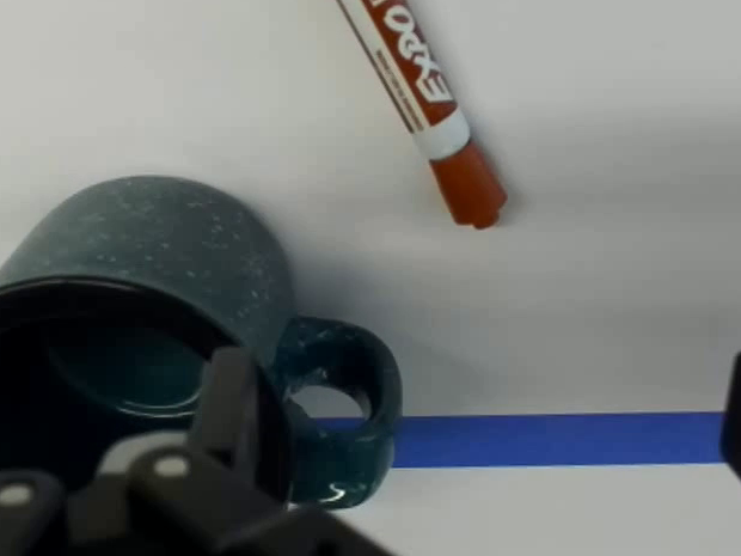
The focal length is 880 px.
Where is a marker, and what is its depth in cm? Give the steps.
Position in the image: (392, 36)
Opposite edges: (368, 57), (422, 30)
Size in the image = √((422 - 368)² + (57 - 30)²) = 60 px
Actual size ≈ 1.7 cm
Distance from the camera = focal length · actual size / size in the image = 880 · 1.7 / 60 = 24.9 cm
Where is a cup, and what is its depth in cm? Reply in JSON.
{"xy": [175, 237], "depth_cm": 23.8}
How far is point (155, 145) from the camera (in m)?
0.282
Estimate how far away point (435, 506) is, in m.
0.341
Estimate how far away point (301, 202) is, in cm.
28.9
